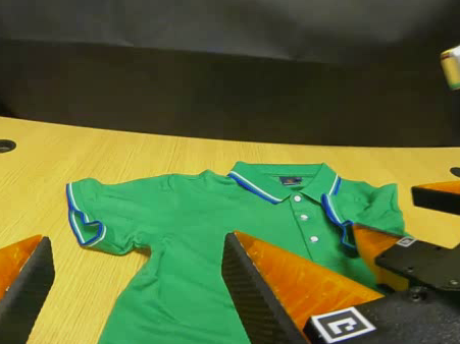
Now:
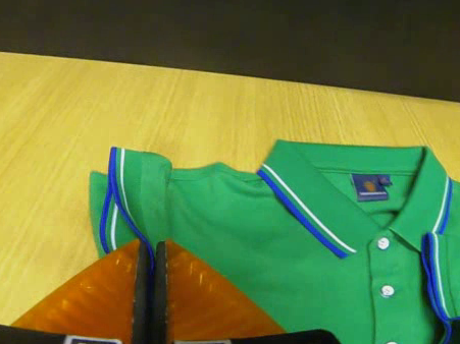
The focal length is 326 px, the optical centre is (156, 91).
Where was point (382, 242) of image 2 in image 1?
[297, 198]
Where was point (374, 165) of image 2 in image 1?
[292, 172]
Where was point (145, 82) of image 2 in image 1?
[157, 141]
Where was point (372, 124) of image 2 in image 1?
[294, 157]
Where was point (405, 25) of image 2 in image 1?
[308, 98]
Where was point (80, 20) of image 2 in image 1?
[119, 103]
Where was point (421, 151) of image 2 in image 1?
[320, 165]
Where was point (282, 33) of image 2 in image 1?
[235, 109]
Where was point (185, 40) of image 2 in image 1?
[181, 115]
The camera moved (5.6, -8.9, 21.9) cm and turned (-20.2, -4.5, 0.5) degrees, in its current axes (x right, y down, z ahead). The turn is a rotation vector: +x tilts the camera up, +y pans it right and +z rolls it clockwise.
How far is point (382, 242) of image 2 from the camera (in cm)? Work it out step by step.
Match in image 1: (297, 198)
Lens distortion: too large to triangulate
Depth ≈ 15.1 cm
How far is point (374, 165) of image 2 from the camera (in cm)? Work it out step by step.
Match in image 1: (292, 172)
Lens distortion: too large to triangulate
Depth ≈ 21.1 cm
